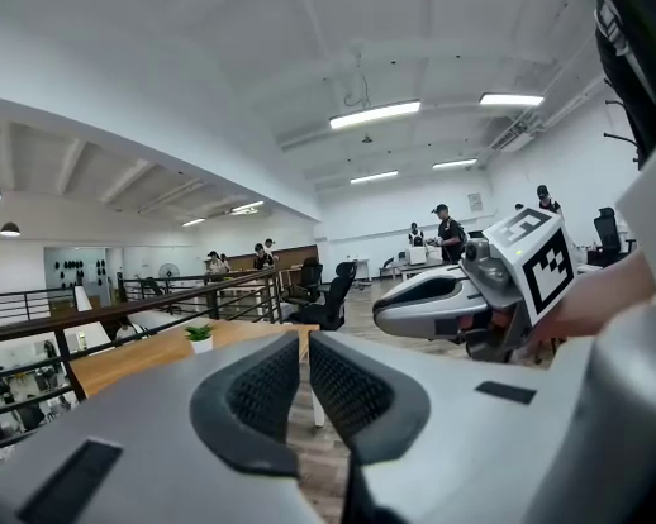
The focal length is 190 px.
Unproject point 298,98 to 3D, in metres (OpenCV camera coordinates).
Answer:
(-0.387, -2.493, 2.266)

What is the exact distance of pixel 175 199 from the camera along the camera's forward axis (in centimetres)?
441.7

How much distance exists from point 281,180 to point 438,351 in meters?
3.546

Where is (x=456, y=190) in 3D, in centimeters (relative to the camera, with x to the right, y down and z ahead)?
(402.3, -208.5, 517.1)

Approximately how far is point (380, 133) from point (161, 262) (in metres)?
7.394

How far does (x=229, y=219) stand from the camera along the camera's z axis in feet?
19.397

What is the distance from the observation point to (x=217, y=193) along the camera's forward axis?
4767 millimetres

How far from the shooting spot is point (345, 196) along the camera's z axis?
570.6cm

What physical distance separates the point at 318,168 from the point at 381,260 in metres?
3.266

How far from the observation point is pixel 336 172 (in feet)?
16.108

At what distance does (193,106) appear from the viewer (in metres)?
1.252

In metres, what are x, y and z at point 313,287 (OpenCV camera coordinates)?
(-0.238, 0.437, 3.186)

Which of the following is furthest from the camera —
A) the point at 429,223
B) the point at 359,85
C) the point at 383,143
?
the point at 429,223

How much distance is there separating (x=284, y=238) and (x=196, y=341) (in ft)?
17.975

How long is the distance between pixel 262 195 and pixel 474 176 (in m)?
6.337

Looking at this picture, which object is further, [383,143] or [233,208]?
[233,208]

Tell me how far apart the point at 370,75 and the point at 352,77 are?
264 millimetres

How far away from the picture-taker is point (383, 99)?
2515 millimetres

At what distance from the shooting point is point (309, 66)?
172.5 centimetres

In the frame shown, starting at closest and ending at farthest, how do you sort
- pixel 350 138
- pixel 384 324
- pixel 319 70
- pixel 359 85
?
pixel 384 324 → pixel 319 70 → pixel 359 85 → pixel 350 138

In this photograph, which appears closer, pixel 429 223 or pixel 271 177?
pixel 271 177

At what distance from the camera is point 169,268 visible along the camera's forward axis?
16.235ft
